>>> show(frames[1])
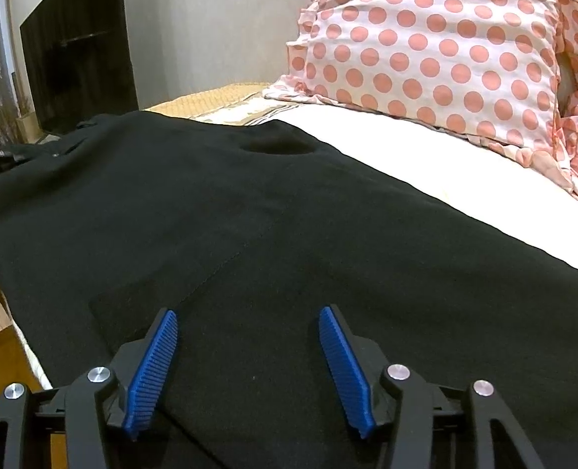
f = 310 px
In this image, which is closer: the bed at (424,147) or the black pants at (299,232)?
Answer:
The black pants
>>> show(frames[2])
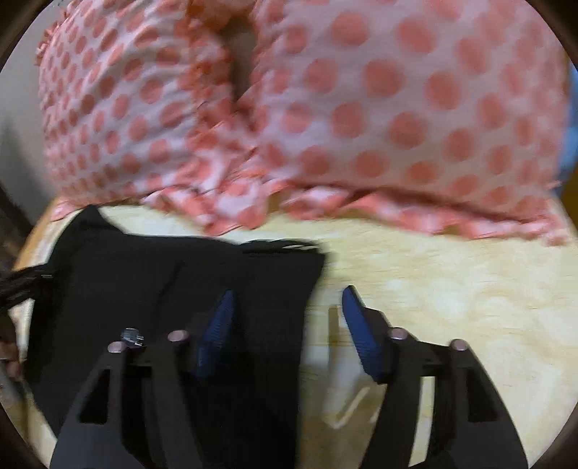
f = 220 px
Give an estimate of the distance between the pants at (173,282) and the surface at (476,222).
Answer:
29.6 cm
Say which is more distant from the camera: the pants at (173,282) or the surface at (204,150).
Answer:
The surface at (204,150)
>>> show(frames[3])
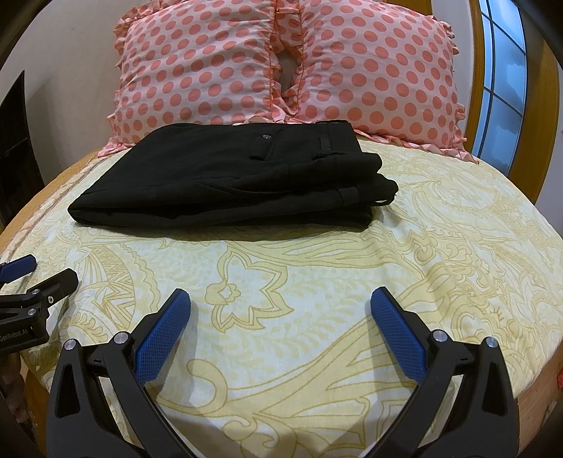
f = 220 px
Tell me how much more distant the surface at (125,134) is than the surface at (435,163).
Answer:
8.0 cm
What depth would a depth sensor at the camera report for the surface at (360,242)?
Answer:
15.7 cm
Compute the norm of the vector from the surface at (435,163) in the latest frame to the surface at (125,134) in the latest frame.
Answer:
68.8 cm
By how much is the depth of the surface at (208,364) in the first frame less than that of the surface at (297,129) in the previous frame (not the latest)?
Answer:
6.9 cm
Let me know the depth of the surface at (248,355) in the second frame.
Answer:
11.6 cm
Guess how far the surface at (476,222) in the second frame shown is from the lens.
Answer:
17.6 cm
